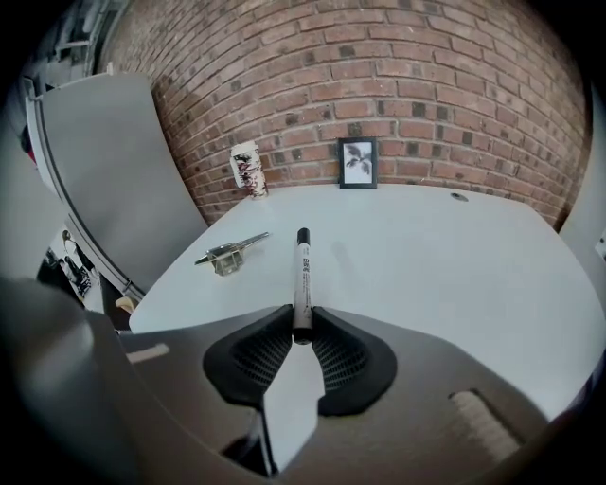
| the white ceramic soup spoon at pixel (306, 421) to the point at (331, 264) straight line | not in view |
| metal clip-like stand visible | YES |
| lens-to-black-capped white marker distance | 5.0 inches |
